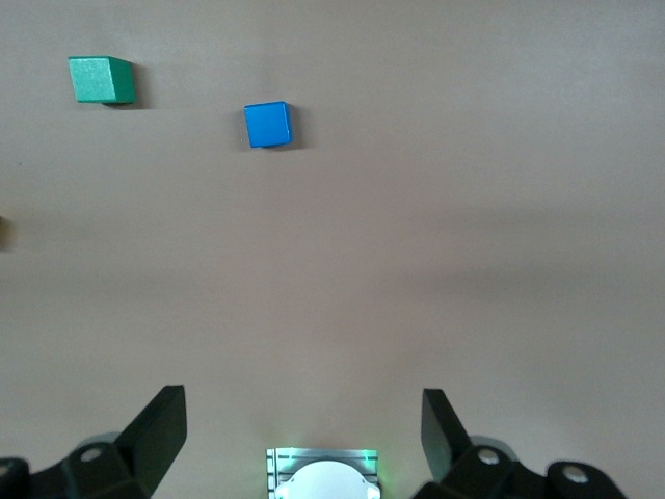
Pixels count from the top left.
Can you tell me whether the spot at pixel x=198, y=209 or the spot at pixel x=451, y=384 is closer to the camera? spot at pixel x=198, y=209
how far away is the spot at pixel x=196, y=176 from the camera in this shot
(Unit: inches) 21.6
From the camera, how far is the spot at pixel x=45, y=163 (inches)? 21.3
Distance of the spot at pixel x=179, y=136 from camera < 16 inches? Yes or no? No.
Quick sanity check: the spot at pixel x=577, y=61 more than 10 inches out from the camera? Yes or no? Yes.
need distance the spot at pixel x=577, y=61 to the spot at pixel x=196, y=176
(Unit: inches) 20.3
